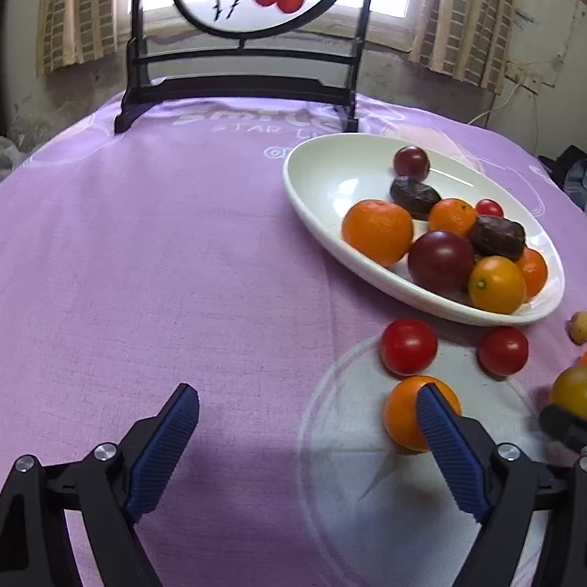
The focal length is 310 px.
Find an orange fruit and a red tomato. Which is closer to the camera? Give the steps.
Orange fruit: at (377, 228), depth ≈ 17.4 cm
Red tomato: at (408, 344), depth ≈ 14.8 cm
Compare the depths: 14.8 < 17.4
Answer: red tomato
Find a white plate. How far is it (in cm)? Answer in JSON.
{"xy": [329, 173], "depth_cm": 26.7}
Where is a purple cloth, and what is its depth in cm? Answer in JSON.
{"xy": [125, 267], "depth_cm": 18.2}
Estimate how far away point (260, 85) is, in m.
0.388
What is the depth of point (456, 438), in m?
0.080
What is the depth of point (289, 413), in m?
0.141
